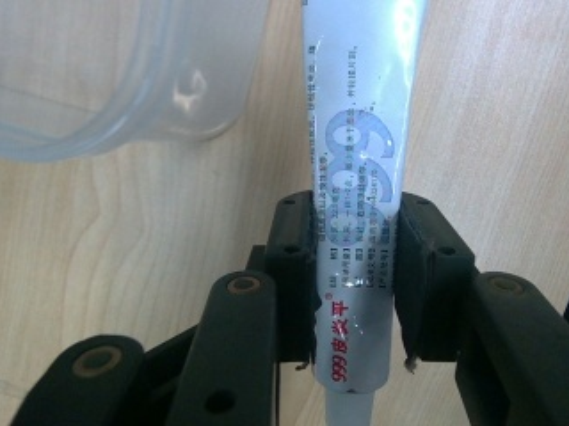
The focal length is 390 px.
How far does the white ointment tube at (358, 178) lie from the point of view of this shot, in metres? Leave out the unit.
0.079
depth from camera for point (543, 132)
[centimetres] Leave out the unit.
17.0
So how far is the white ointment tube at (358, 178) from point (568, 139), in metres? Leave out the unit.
0.150
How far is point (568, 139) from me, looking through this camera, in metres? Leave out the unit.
0.169
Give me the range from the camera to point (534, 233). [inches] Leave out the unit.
7.0
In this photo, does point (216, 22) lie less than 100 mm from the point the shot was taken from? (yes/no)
No.
